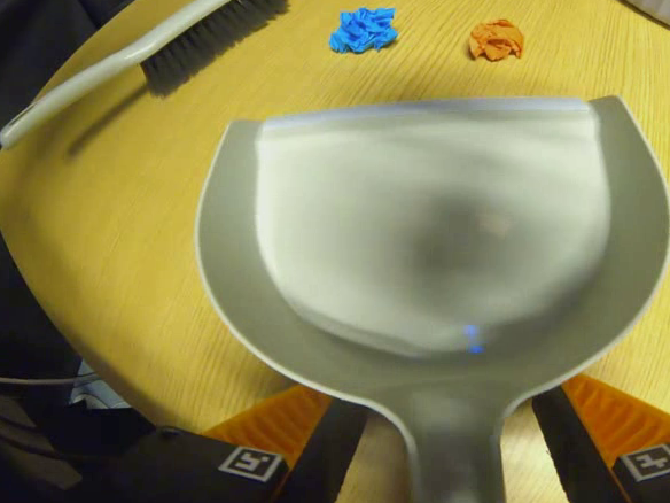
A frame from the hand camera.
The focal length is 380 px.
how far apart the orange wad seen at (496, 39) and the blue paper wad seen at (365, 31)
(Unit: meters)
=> roughly 0.088 m
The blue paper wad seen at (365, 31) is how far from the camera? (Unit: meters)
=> roughly 0.206 m
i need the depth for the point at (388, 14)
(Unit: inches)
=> roughly 7.7 in
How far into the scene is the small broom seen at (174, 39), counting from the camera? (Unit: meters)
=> roughly 0.221 m
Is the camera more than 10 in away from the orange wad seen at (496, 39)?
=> no
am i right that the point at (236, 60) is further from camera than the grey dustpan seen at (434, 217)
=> yes
